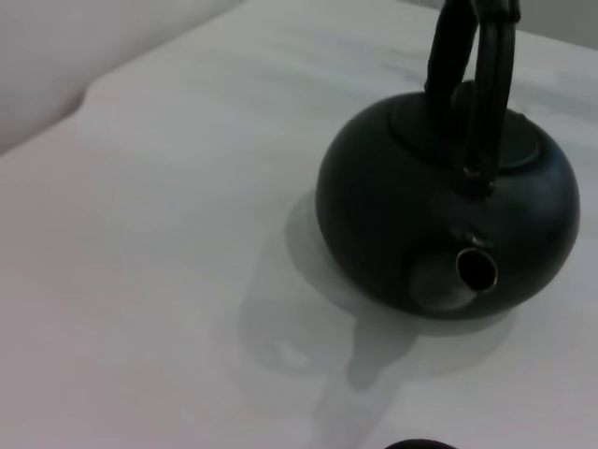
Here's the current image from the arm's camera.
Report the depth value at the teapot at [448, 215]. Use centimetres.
24.0

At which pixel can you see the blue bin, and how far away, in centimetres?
not found

